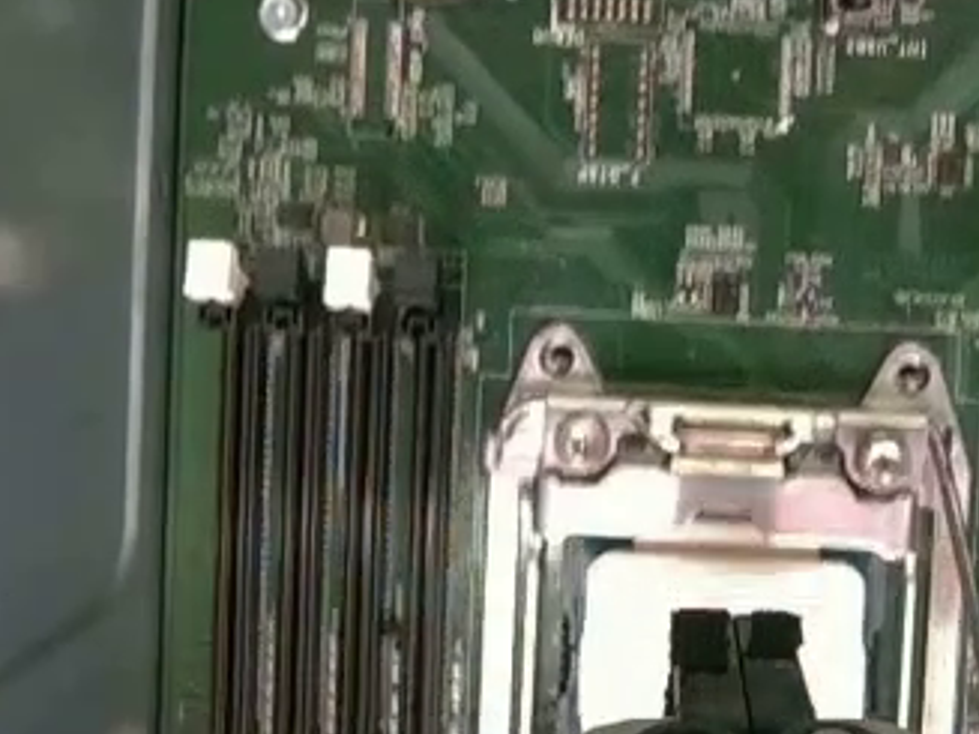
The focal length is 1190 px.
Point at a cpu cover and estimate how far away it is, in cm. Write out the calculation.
Pixel: (525, 519)
Edges: (487, 537), (974, 562)
Size in the image = √((974 - 487)² + (562 - 537)²) = 488 px
Physical size ≈ 7.7 cm
Depth = focal length · physical size / size in the image = 1190 · 7.7 / 488 = 18.8 cm
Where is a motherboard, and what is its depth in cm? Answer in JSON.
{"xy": [711, 70], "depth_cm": 18.7}
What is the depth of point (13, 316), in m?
0.151
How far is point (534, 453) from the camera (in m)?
0.186
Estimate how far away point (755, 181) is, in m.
0.187
